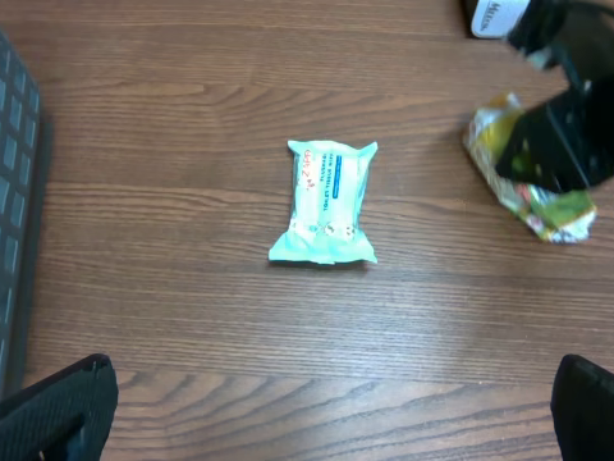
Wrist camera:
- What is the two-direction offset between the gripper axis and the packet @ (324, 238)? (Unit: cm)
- Left 0.3 cm; down 8.3 cm.
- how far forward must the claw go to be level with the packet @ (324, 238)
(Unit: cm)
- Roughly 23.2 cm.
